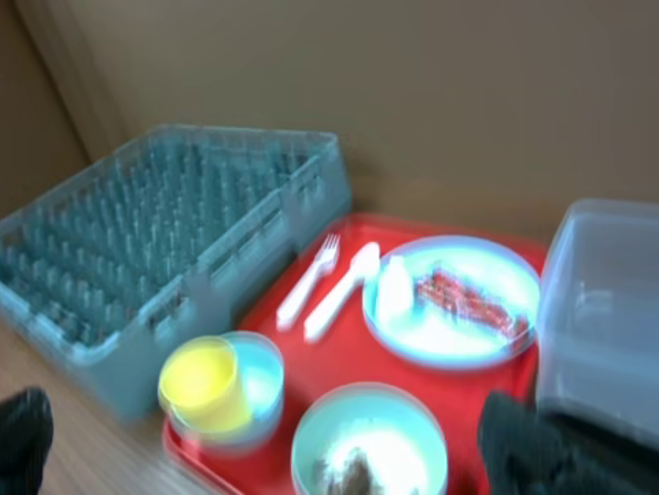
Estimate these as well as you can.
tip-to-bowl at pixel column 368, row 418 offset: Right 91 millimeters, down 233 millimeters, forward 226 millimeters.
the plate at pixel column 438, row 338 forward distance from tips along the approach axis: 312 millimeters.
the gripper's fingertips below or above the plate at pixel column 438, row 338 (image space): Below.
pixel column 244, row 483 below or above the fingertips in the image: Below.
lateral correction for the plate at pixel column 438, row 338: Right.
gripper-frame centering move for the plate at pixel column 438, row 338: Right 179 millimeters, down 210 millimeters.
